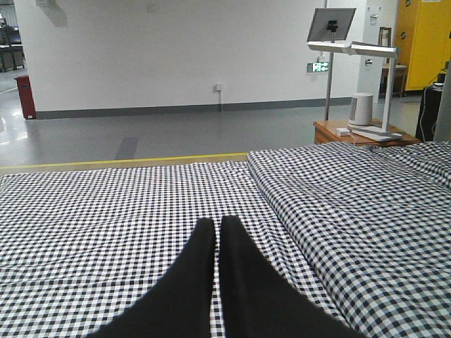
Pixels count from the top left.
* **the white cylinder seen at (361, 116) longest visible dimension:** 0.18m
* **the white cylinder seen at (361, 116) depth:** 1.97m
